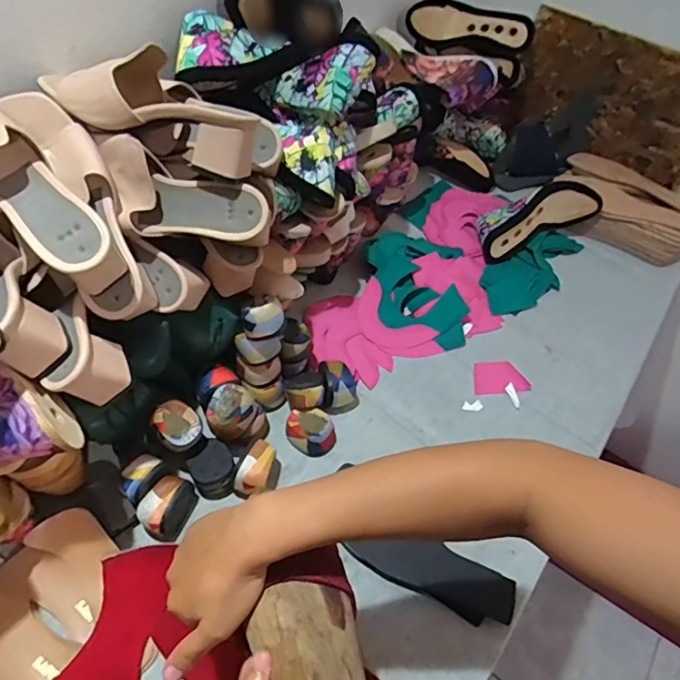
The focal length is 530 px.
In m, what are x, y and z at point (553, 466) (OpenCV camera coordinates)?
(0.137, 0.082, 0.338)

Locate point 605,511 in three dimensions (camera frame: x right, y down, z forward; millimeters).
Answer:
(149, 96, 294)

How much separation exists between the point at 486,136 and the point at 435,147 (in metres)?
0.109

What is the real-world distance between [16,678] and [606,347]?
0.836 meters

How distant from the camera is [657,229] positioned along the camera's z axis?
94.6 cm

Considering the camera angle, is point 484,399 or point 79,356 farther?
point 484,399

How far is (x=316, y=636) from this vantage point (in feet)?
1.136

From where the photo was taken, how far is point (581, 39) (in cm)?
98.3

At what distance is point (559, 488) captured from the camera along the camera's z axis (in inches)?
12.66

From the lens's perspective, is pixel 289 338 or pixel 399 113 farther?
pixel 399 113

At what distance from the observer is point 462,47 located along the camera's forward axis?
41.45 inches

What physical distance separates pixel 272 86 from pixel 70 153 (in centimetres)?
30.5

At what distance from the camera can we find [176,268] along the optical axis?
1.812ft

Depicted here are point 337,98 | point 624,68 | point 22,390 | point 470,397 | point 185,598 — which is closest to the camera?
point 185,598

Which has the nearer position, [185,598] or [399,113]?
[185,598]

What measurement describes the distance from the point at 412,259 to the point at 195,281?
0.393 m

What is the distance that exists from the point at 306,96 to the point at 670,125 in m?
0.713

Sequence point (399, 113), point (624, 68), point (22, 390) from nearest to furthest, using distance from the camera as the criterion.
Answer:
point (22, 390) → point (399, 113) → point (624, 68)

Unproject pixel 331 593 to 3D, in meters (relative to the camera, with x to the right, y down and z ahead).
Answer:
(-0.006, 0.184, 0.379)

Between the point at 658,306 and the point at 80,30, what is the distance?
93.0 centimetres

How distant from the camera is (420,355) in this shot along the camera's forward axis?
2.546ft

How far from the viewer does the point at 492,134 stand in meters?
1.037

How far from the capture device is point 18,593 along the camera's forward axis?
52.8 cm
